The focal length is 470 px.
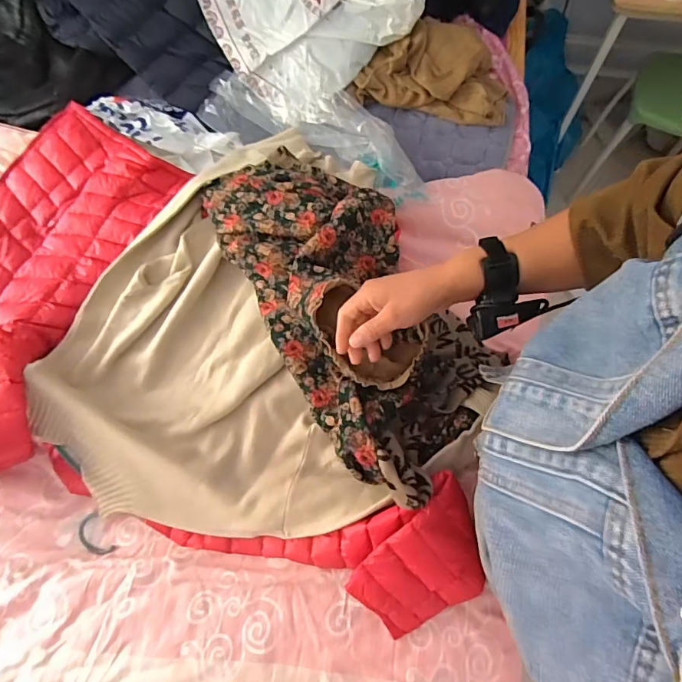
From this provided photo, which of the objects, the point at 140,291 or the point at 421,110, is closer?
the point at 140,291

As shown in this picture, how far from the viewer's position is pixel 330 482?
622mm

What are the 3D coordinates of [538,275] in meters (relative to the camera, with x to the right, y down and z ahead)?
(0.206, -0.068, 0.471)

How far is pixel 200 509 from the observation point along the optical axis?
2.010ft

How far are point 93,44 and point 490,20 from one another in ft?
2.618

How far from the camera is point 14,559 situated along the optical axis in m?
0.636

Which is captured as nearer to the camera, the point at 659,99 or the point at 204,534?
the point at 204,534

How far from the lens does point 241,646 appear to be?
0.607 meters

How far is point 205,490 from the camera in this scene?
0.616 meters

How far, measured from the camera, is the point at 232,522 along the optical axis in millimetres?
611

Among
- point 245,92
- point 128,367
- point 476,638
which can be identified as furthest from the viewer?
point 245,92

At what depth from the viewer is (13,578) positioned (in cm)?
63.4

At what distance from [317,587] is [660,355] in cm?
54.0

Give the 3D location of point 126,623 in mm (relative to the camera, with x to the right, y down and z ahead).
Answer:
(-271, 358, 618)

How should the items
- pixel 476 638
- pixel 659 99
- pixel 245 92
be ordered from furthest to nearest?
pixel 659 99, pixel 245 92, pixel 476 638

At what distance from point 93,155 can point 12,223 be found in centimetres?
16.8

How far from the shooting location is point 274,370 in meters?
0.665

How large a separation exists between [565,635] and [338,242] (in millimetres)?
476

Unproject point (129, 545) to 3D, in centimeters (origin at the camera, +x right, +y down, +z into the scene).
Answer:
(-28.3, 27.3, 64.8)

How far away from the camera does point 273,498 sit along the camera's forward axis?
60.9 centimetres

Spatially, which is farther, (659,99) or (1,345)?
(659,99)

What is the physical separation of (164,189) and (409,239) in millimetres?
421

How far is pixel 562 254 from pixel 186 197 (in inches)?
22.31
